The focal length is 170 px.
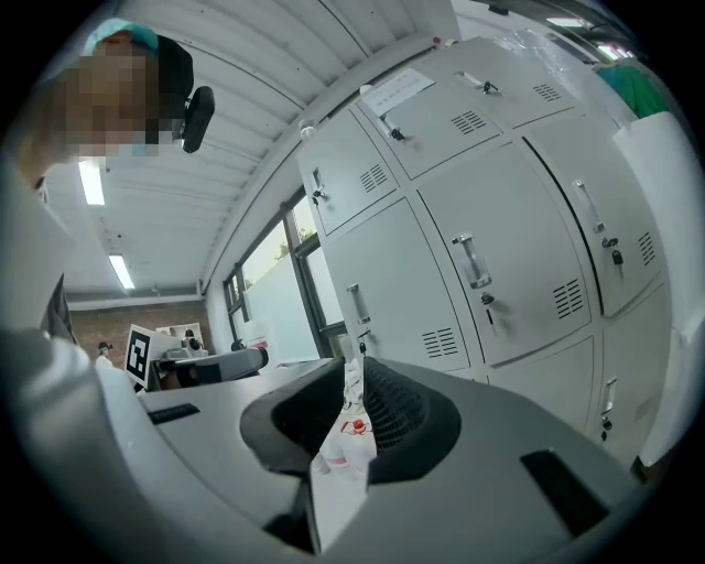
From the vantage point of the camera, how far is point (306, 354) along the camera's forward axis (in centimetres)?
176.4

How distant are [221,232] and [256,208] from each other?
0.920 m

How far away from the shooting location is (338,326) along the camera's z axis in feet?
4.565

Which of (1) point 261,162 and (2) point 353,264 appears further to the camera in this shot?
(1) point 261,162

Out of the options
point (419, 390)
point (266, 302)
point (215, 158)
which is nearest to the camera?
point (419, 390)

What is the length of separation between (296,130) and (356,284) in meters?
1.524

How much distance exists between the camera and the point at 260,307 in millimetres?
2319

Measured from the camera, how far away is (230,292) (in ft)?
10.101

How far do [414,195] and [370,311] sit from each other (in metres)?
0.304

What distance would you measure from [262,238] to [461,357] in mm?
2546

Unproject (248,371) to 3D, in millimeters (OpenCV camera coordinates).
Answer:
(-112, 98, 149)

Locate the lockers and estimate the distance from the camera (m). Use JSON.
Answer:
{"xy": [463, 252], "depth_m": 0.299}

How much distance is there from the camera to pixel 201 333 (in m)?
3.057

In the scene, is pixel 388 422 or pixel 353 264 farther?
pixel 353 264

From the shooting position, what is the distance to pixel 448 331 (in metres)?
0.317

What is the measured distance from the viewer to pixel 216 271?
9.057ft

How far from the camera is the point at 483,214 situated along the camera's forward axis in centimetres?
27.1

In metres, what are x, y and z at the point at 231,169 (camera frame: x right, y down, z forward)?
(-1.278, -1.176, 1.341)
